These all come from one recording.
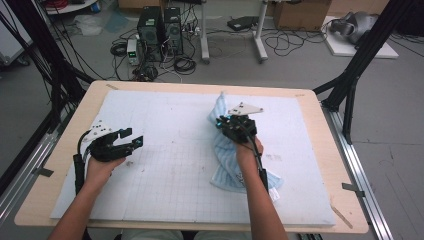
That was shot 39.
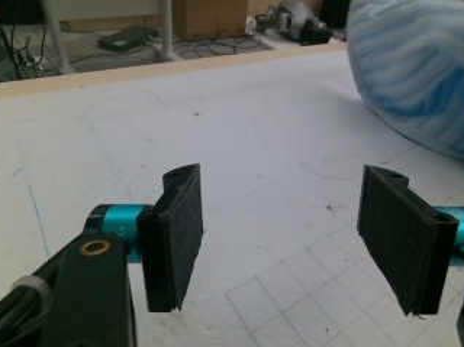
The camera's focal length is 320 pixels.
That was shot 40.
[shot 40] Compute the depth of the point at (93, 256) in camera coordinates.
2.5 in
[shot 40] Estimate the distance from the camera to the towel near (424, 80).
10.9 in
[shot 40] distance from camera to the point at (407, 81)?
11.3 in
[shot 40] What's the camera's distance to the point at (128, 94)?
12.8 in
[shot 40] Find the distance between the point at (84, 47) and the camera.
79.6 in
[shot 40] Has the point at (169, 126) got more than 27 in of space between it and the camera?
No
